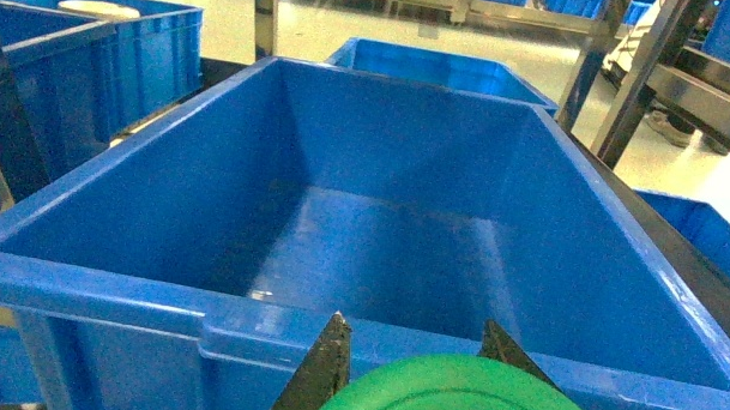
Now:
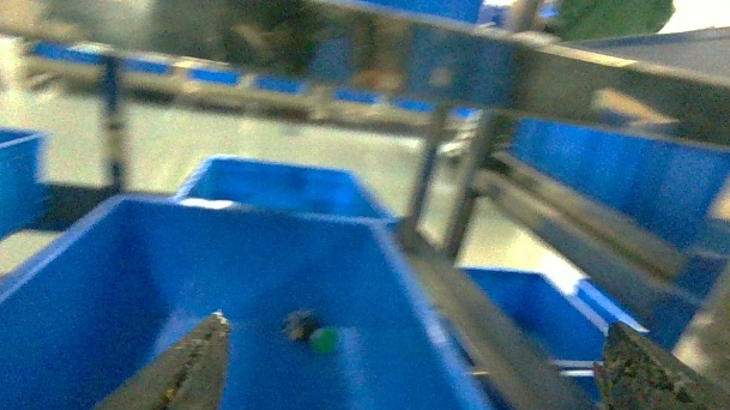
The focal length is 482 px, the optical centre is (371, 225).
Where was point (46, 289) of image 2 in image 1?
[210, 126]
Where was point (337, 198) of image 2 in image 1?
[484, 89]
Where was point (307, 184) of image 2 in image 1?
[451, 73]
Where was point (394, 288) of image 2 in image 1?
[558, 168]
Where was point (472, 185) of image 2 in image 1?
[649, 81]
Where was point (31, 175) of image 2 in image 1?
[191, 47]
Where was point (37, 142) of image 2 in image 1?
[198, 15]
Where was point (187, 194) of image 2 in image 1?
[334, 67]
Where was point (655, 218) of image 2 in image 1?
out of view
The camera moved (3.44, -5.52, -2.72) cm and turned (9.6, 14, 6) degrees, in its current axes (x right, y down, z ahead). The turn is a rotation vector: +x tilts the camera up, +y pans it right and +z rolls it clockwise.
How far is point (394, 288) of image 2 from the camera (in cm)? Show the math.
Same point in image 1: (558, 168)
Lens distortion: small
Corrected for the turn = (558, 168) rotated by (-9.6, -14, -6) degrees = (429, 238)
Shift in y = 238 - 288 = -50 px
Pixels from centre = 238 - 225 = 13 px
Depth = (focal length × move down - pixels from centre × move ahead) / shift = (482 × (-5.52) - 13 × (-2.72)) / (-50) = (-2660.64 - (-35.36)) / (-50) = -2625.28 / (-50) = 52.5 cm
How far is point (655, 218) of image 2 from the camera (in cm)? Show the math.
Same point in image 1: out of view, so can't triangulate
Depth by eye ≈ 72.1 cm
